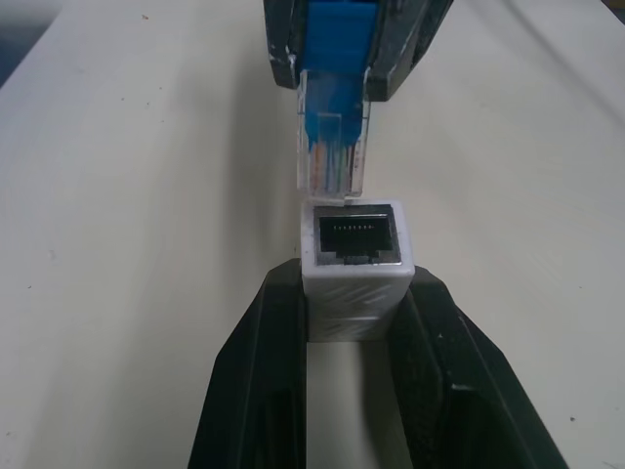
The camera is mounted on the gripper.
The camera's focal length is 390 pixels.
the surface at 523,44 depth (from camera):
186 mm.
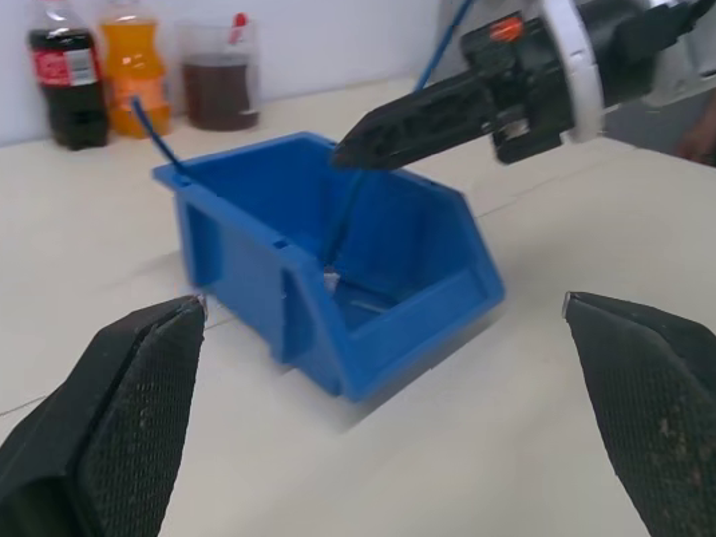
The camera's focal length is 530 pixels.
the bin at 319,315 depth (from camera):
250 mm.
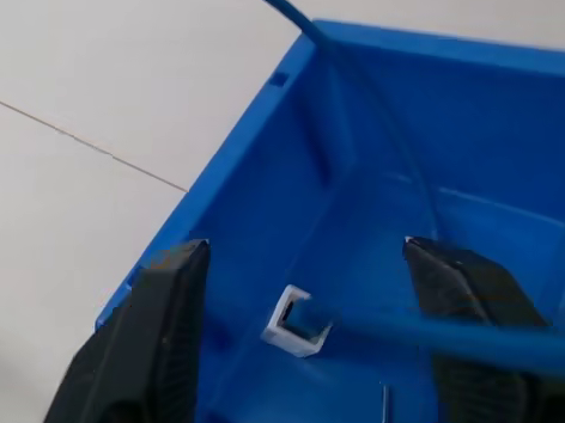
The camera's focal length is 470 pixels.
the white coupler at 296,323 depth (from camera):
211 mm.
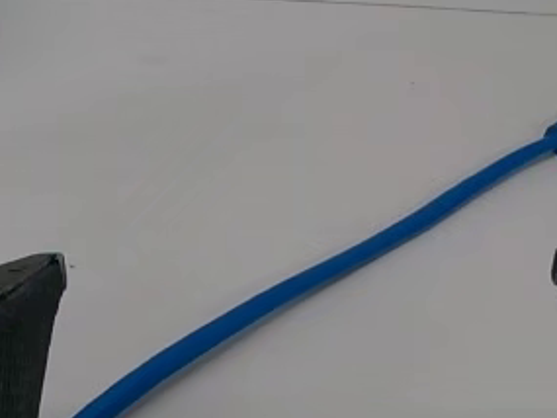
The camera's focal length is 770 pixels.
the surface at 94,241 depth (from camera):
189 mm.
